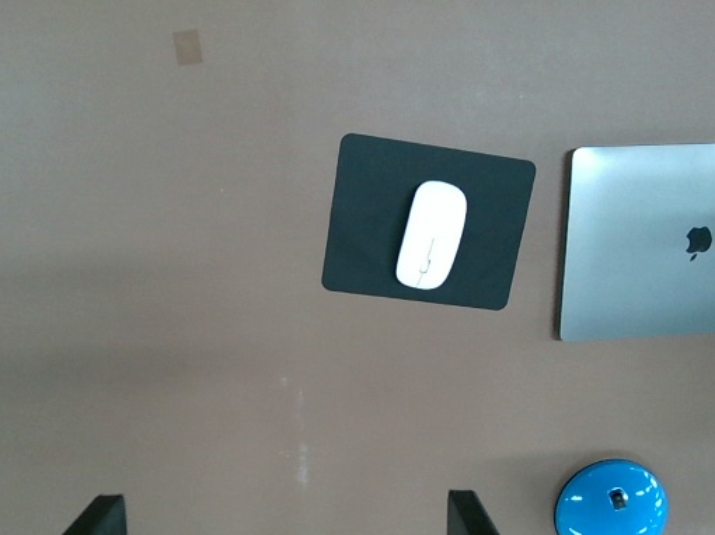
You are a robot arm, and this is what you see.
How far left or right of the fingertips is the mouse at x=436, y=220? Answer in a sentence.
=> With respect to the gripper tips, the lateral displacement of the mouse at x=436, y=220 is 12.4 cm to the right.
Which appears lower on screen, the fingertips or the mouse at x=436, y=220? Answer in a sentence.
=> In the image, the fingertips appear lower than the mouse at x=436, y=220.
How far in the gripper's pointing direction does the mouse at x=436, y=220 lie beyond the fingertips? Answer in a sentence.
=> The forward offset of the mouse at x=436, y=220 from the gripper's fingertips along the approach axis is 40.0 cm.
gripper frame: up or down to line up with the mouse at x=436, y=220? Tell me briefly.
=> Move the gripper up.
